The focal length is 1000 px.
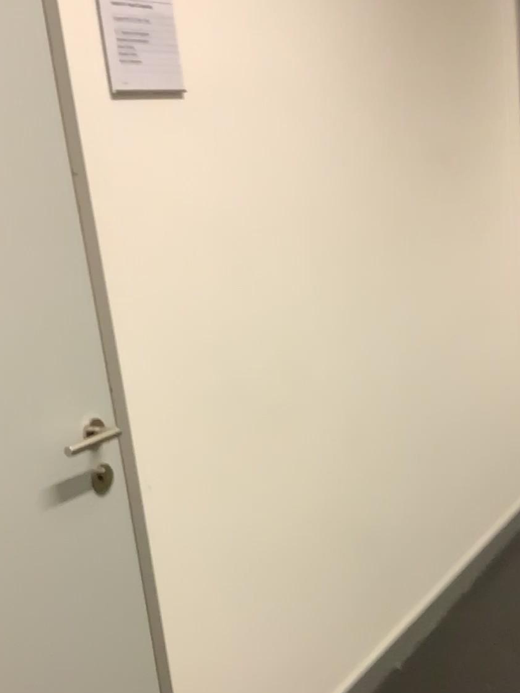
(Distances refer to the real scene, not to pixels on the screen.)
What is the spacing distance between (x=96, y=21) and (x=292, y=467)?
3.60 feet

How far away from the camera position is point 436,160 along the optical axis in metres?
3.08

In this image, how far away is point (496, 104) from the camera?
11.6 feet

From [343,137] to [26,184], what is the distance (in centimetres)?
113

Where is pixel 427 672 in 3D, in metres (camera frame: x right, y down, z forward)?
(0.47, 0.91, 2.71)

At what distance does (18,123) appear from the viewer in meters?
1.64

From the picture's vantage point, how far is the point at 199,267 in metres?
2.06

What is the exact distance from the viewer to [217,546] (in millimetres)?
2114

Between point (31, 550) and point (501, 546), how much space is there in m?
2.24

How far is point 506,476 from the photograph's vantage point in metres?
3.69

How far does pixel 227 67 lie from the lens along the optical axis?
215cm

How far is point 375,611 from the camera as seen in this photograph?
2.78 m

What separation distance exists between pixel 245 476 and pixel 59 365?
64 centimetres

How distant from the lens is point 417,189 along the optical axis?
2965 millimetres

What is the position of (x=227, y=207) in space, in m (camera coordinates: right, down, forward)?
(-0.07, -0.29, 2.15)

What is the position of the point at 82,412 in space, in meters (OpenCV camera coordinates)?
(-0.31, 0.12, 1.76)
